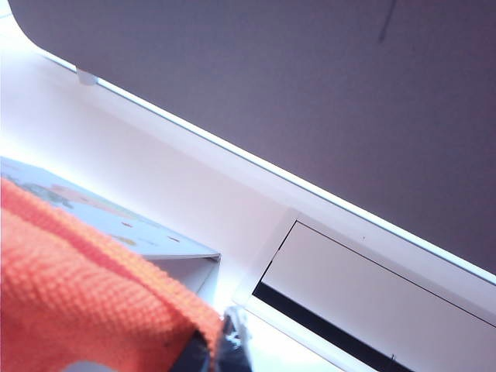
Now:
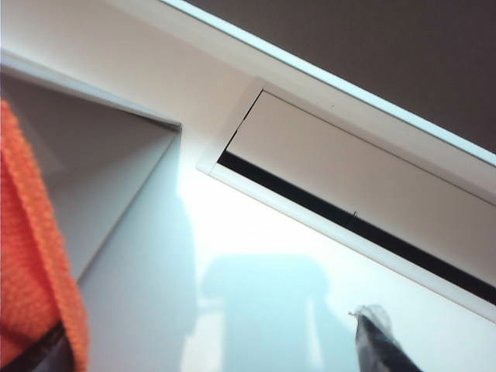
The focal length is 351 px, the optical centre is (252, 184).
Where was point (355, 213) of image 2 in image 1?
[393, 357]
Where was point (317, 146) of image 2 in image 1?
[350, 278]
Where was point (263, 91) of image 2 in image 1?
[297, 221]
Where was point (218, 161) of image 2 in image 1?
[253, 293]
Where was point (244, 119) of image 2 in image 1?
[279, 249]
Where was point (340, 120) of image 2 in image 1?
[371, 252]
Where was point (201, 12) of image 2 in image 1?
[242, 150]
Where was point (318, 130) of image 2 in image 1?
[350, 262]
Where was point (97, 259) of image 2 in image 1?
out of view
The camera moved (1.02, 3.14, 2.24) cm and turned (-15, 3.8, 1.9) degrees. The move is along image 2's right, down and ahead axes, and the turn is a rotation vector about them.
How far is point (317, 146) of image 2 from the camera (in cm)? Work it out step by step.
Match in image 1: (350, 278)
Lens distortion: small
Corrected for the turn = (350, 278) rotated by (15, -3.8, -1.9) degrees = (324, 180)
Shift in y = 180 - 146 = 34 px
Pixels from centre = 180 - 184 = -4 px
Depth = (focal length · move down - pixels from centre · move ahead) / shift = (351 · 3.14 - (-4) · 2.24) / 34 = (1102.14 - (-8.96)) / 34 = 1111.1 / 34 = 32.7 cm
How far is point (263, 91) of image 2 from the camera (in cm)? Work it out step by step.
Match in image 1: (297, 221)
Lens distortion: small
Corrected for the turn = (297, 221) rotated by (15, -3.8, -1.9) degrees = (273, 127)
Shift in y = 127 - 91 = 36 px
Pixels from centre = 127 - 184 = -57 px
Depth = (focal length · move down - pixels from centre · move ahead) / shift = (351 · 3.14 - (-57) · 2.24) / 36 = (1102.14 - (-127.68)) / 36 = 1229.82 / 36 = 34.2 cm
